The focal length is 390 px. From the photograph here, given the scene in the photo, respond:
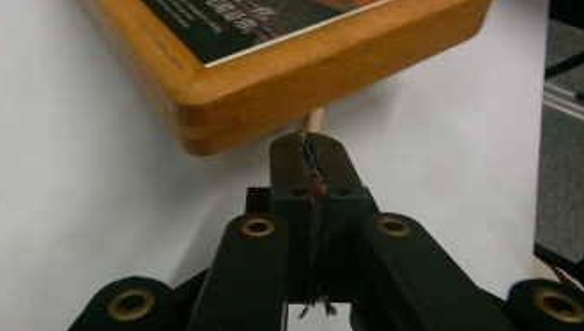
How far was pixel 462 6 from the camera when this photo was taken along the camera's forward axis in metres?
0.136

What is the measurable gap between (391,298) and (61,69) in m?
0.167

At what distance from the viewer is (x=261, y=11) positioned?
12.9cm

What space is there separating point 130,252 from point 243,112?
64 millimetres

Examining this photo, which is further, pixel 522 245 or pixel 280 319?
pixel 522 245

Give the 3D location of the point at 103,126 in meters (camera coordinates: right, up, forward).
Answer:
(-0.077, 0.016, 0.151)

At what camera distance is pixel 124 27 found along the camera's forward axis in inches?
4.74

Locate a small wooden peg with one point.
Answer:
(317, 119)

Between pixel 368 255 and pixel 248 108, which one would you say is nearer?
pixel 368 255

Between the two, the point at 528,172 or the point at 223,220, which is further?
the point at 528,172

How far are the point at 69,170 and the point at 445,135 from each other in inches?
6.15

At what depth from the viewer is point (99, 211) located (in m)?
0.134

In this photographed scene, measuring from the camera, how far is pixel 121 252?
0.128 m

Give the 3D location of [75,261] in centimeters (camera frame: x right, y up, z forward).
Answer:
(-7.2, -3.2, 12.4)

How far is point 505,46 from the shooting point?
0.211m

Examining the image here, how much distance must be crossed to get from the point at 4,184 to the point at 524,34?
262 millimetres

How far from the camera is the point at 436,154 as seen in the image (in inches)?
6.62

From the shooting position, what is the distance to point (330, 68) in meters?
0.118
